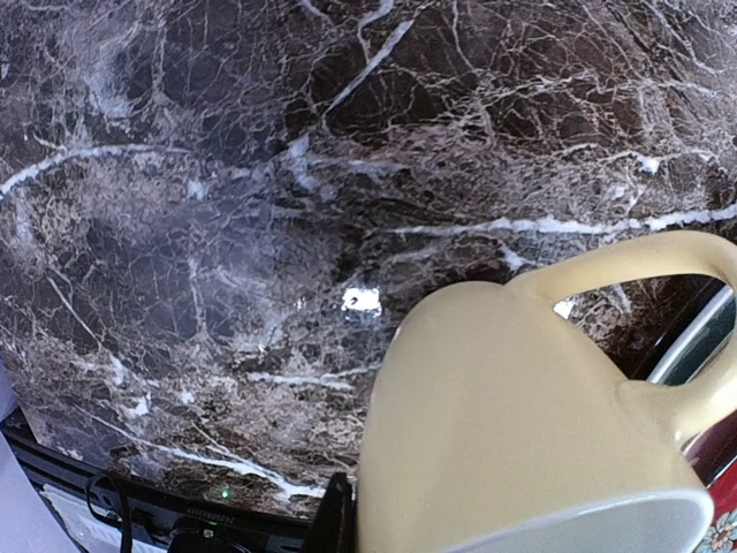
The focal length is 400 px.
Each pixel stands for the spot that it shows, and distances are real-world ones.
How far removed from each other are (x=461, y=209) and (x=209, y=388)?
14.0cm

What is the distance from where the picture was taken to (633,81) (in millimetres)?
112

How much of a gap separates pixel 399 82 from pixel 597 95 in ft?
0.242

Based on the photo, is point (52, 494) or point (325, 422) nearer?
point (325, 422)

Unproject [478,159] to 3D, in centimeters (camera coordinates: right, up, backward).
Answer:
(4.2, 4.1, -13.0)

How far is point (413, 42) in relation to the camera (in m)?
0.117

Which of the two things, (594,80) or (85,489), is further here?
(85,489)

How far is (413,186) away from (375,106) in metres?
0.031

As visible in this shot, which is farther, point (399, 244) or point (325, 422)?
point (325, 422)

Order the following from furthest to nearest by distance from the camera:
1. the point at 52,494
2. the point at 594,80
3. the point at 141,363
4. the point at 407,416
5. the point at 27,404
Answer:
the point at 52,494 → the point at 27,404 → the point at 141,363 → the point at 594,80 → the point at 407,416

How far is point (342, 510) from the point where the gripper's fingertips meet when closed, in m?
0.020

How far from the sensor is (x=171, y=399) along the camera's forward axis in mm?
182

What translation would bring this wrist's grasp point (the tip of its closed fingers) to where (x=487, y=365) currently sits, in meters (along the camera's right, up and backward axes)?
(0.024, 0.036, 0.014)

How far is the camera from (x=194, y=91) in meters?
0.128

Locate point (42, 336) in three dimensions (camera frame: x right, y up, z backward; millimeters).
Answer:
(-187, -35, -179)

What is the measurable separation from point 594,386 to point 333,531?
0.057 m

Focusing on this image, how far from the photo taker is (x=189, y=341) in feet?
0.549

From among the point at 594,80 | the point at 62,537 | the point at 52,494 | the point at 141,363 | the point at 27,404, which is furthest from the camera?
the point at 62,537

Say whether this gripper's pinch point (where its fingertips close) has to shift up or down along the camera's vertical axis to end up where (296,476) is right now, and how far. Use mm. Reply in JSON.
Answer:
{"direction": "down", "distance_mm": 53}

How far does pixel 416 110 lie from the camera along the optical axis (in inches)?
4.95

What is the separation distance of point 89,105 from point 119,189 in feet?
0.135

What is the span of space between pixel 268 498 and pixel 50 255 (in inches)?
7.14

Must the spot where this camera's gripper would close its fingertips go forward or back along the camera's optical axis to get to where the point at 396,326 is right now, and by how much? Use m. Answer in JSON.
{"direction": "forward", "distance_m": 0.063}

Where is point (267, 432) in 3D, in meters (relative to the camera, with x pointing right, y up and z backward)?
(-0.045, -0.077, -0.183)

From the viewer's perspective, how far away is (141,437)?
0.197 meters

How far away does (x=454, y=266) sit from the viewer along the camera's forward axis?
0.475 ft

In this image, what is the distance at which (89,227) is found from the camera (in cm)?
15.1
